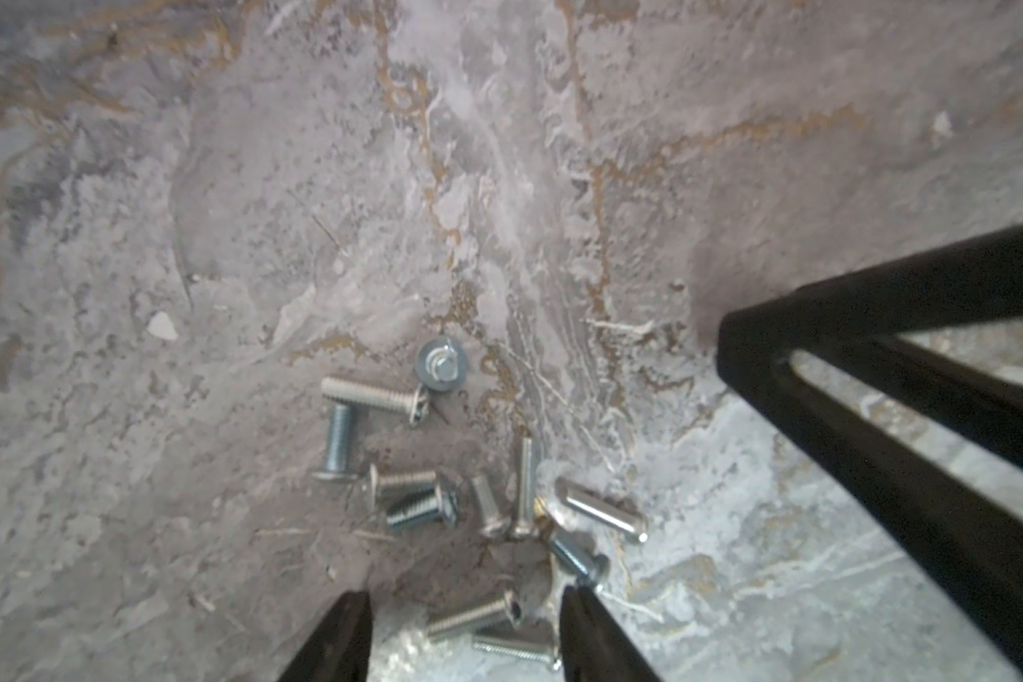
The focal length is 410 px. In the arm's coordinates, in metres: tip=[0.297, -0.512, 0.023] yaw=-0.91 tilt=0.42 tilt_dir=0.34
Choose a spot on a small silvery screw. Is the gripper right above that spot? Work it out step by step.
Small silvery screw: pixel (424, 507)
Where the gripper would land: (463, 591)
Error right in the picture ≈ -0.009 m
Error up in the picture ≈ 0.020 m
Picture right, in the arm's axes = (cos(yaw), sin(yaw)) = (cos(-0.91), sin(-0.91)) = (0.614, -0.790)
Picture up, in the arm's axes = (-sin(yaw), cos(yaw)) = (0.790, 0.614)
Move = error right * picture right + error up * picture up = -0.009 * (0.614, -0.790) + 0.020 * (0.790, 0.614) = (0.010, 0.019) m
New position = tip + move = (0.297, -0.512) + (0.010, 0.019) = (0.307, -0.493) m
Distance to move = sqrt(0.010^2 + 0.019^2) = 0.021 m
Lined up (within 0.02 m)? 0.021 >= 0.02, so no
